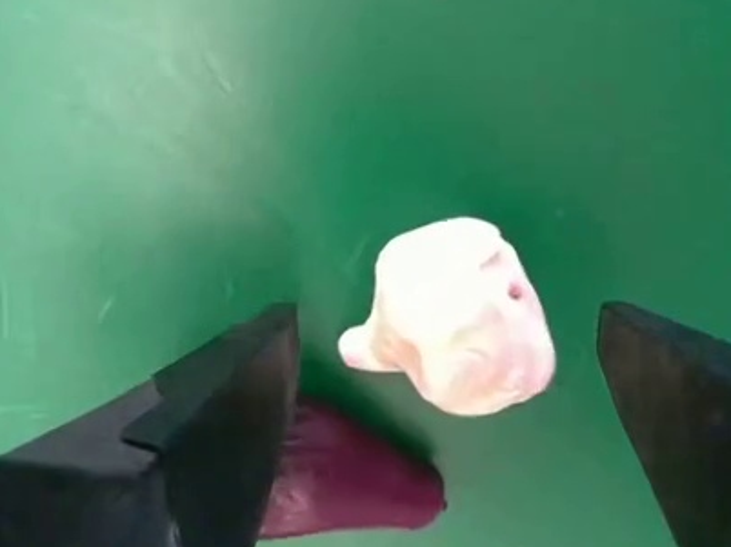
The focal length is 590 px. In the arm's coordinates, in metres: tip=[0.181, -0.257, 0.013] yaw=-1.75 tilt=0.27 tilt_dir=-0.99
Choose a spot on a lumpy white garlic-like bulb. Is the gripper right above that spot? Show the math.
Lumpy white garlic-like bulb: pixel (455, 315)
Where the gripper would land: (448, 337)
Error right in the image: about -0.001 m
Error up in the image: about 0.007 m
Image right, in the arm's axes = (cos(yaw), sin(yaw)) = (cos(-1.75), sin(-1.75)) = (-0.178, -0.984)
Image up, in the arm's axes = (-sin(yaw), cos(yaw)) = (0.984, -0.178)
Move = error right * image right + error up * image up = -0.001 * (-0.178, -0.984) + 0.007 * (0.984, -0.178) = (0.007, 0.000) m
Goal = tip + move = (0.181, -0.257) + (0.007, 0.000) = (0.188, -0.257) m
Distance to move = sqrt(0.007^2 + 0.000^2) = 0.007 m
Lined up (within 0.02 m)? 0.007 < 0.02, so yes
